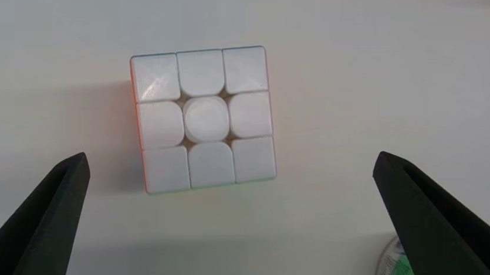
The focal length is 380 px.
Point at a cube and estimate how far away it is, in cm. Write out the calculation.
Location: (211, 158)
Opposite edges: (189, 166), (233, 161)
Span in pixels = √((233 - 189)² + (166 - 161)²) = 44 px
Real span ≈ 1.8 cm
Depth = focal length · real span / span in pixels = 380 · 1.8 / 44 = 15.5 cm
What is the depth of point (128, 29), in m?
0.20
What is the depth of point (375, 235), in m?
0.23
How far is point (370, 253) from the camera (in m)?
0.23
